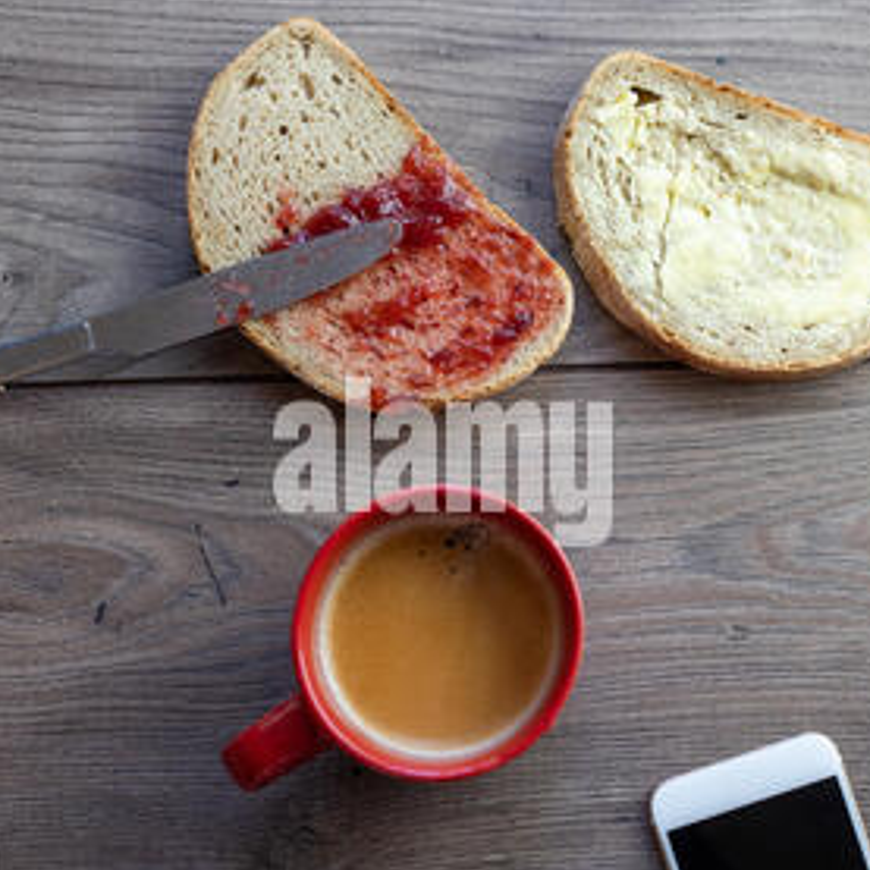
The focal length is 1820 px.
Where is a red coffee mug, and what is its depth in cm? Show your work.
Location: (315, 698)
Edge pixels: (237, 780), (551, 538)
Size in the image = sqrt((551 - 237)^2 + (780 - 538)^2) = 396 px
Actual size: about 12.1 cm
Distance from the camera = focal length * actual size / size in the image = 1820 * 12.1 / 396 = 55.6 cm
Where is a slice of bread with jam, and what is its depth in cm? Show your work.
Location: (340, 177)
Edge pixels: (218, 76), (513, 381)
Size in the image = sqrt((513 - 218)^2 + (381 - 76)^2) = 424 px
Actual size: about 14.2 cm
Distance from the camera = focal length * actual size / size in the image = 1820 * 14.2 / 424 = 61.0 cm
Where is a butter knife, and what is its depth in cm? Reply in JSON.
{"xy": [108, 334], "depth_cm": 59.7}
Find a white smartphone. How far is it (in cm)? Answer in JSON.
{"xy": [771, 849], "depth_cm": 59.1}
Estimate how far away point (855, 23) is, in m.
0.631
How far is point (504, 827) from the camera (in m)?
0.602
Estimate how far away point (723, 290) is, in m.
0.609
